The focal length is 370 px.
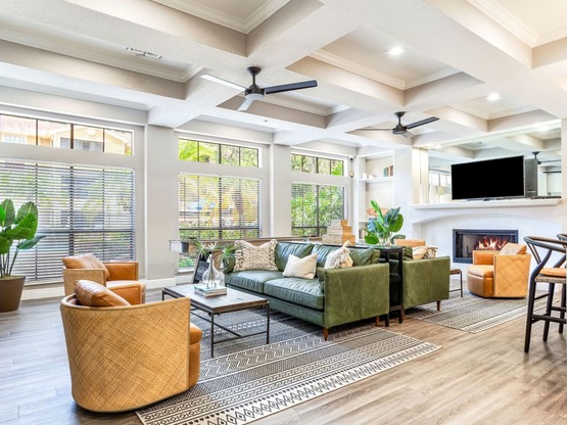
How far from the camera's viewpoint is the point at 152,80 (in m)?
4.98

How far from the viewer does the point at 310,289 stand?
3.99m

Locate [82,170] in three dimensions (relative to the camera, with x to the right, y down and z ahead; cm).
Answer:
(-340, -72, 612)

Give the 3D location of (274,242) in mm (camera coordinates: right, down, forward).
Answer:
(-148, 477, 5780)

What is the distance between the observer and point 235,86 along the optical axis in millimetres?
4253

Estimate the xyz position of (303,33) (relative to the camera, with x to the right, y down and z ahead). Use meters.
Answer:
(0.19, -1.65, 3.36)

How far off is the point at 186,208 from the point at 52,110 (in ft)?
9.11

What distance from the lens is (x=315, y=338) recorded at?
12.6 ft

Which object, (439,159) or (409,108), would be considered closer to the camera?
(409,108)

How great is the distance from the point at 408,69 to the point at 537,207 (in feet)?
12.2

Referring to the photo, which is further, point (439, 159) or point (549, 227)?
point (439, 159)

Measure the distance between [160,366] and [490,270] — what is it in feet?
17.7

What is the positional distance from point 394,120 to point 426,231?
3288 millimetres

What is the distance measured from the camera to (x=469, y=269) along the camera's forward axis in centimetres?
620

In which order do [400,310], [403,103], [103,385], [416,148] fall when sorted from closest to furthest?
[103,385]
[400,310]
[403,103]
[416,148]

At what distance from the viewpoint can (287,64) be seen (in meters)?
4.02

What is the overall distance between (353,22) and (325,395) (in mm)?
3019

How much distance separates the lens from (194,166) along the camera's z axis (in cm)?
728

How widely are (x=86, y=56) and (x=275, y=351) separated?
4.07m

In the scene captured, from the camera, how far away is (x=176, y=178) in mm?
6976

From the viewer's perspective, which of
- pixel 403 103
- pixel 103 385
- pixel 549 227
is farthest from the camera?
pixel 549 227

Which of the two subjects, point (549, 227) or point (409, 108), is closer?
point (409, 108)

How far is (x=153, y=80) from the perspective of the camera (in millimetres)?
4988
